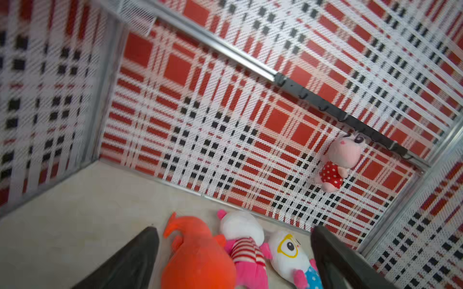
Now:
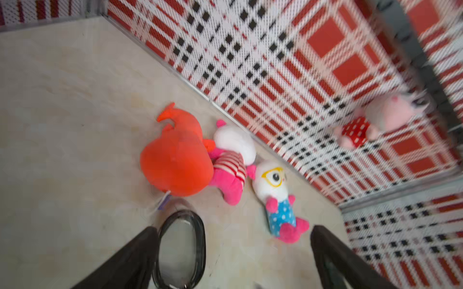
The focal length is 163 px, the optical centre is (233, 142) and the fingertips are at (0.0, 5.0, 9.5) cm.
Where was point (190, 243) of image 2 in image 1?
out of view
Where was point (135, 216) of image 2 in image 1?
out of view
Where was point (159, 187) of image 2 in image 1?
out of view
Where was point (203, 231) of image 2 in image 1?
out of view
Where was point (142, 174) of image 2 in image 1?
out of view
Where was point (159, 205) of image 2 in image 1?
out of view
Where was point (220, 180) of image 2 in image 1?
[244, 274]
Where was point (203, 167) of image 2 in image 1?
[227, 268]
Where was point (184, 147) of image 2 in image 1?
[204, 254]
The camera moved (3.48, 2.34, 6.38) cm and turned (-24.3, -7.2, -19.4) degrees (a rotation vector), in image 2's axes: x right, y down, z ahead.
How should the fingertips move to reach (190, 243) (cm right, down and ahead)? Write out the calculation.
In image 1: out of view, so can't triangulate
Estimated depth ≈ 29.0 cm
Right of the camera ≈ -7.7 cm
Down from the camera ≈ 16.8 cm
From the fingertips = (right, down, depth) - fingertips = (-7.7, 16.8, 29.0) - (0.0, 5.0, 9.5) = (-7.7, 11.8, 19.5) cm
Would the fingertips close on that exact spot? no
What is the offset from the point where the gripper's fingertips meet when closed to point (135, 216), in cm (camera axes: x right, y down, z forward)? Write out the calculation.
In image 1: out of view, so can't triangulate
Estimated depth ≈ 25.9 cm
Right of the camera ≈ -15.6 cm
Down from the camera ≈ 11.0 cm
From the fingertips = (right, down, depth) - fingertips = (-15.6, 11.0, 25.9) - (0.0, 5.0, 9.5) = (-15.6, 6.0, 16.4) cm
Would the fingertips close on that exact spot? no
